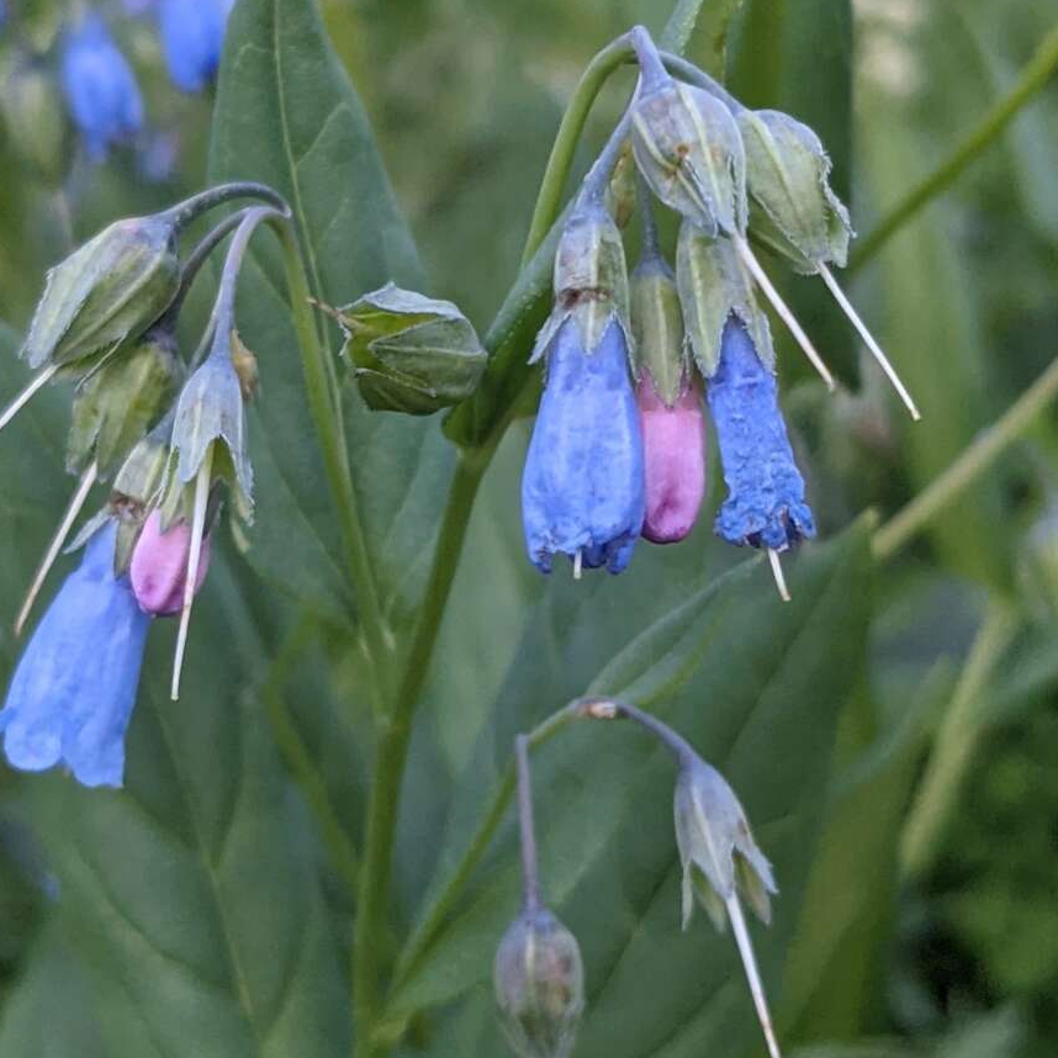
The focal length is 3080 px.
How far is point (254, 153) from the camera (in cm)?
14.6
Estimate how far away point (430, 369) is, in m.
0.13
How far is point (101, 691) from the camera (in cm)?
13.7
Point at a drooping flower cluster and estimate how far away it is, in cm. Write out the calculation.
Location: (141, 464)
Endpoints: (70, 772), (181, 201)
Span in the image = √((181 - 70)² + (772 - 201)²) = 582 px
Actual span ≈ 2.6 cm
Depth = focal length × actual span / span in the image = 3080 × 2.6 / 582 = 13.8 cm
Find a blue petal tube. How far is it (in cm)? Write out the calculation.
Location: (78, 676)
Endpoints: (51, 767), (109, 522)
Span in the image = √((109 - 51)² + (767 - 522)²) = 252 px
Actual span ≈ 1.1 cm
Depth = focal length × actual span / span in the image = 3080 × 1.1 / 252 = 13.4 cm
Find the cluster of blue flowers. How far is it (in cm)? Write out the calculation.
Location: (680, 331)
Endpoints: (619, 572), (730, 98)
Span in the image = √((730 - 619)² + (572 - 98)²) = 487 px
Actual span ≈ 2.0 cm
Depth = focal length × actual span / span in the image = 3080 × 2.0 / 487 = 12.6 cm
